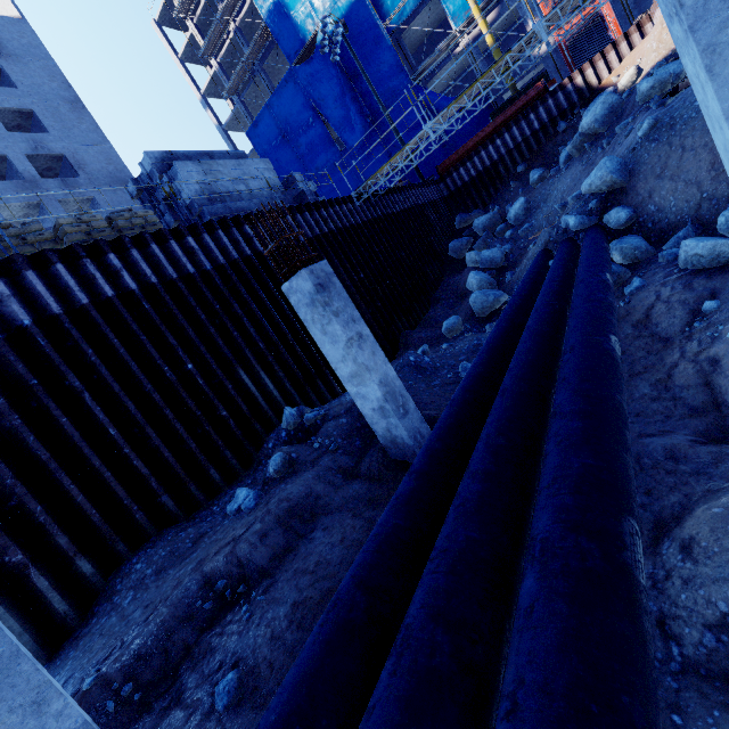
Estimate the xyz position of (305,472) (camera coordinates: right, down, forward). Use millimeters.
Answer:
(-1063, 1951, 6605)

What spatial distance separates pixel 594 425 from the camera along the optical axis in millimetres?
3229

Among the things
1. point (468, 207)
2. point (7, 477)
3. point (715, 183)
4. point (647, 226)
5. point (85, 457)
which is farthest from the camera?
point (468, 207)

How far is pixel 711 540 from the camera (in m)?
3.50

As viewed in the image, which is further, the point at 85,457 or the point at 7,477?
the point at 85,457

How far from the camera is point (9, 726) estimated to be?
7.30ft

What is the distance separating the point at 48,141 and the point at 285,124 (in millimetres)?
19751

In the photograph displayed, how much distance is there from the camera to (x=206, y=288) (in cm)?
927

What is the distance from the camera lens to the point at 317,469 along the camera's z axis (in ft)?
21.7

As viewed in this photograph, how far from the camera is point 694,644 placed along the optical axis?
3.05 m

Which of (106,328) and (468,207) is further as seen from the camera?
(468,207)

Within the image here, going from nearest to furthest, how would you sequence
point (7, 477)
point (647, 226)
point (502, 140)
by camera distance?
point (7, 477), point (647, 226), point (502, 140)

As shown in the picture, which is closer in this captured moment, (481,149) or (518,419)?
(518,419)

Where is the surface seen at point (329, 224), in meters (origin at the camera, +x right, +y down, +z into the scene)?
(-1.33, -5.34, 13.96)

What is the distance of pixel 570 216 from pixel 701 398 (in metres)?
9.47

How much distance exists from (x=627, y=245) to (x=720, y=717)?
10298mm

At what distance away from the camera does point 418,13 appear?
27.2 meters

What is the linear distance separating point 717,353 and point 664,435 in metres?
1.86

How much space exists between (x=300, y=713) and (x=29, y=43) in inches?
2027

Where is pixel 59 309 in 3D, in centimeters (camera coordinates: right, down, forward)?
(-576, -104, 689)

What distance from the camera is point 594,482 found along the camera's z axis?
267cm

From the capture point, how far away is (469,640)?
2.24 metres

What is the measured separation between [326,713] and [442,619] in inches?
37.9
